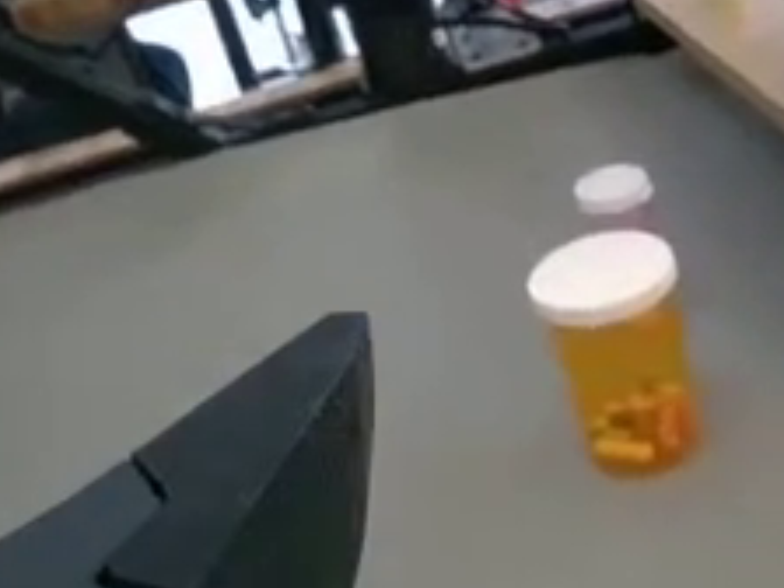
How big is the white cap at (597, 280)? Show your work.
Real size ≈ 4.4 cm
Edges: (529, 298), (672, 262)
Size in pixels = √((672 - 529)² + (298 - 262)²) = 147 px
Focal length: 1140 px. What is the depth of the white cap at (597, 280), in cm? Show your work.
Depth = focal length · real size / size in pixels = 1140 · 4.4 / 147 = 34.1 cm
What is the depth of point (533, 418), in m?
0.397
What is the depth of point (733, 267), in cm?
45.3
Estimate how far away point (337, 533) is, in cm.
8.5
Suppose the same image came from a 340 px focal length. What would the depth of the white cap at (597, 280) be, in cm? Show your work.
Depth = focal length · real size / size in pixels = 340 · 4.4 / 147 = 10.2 cm
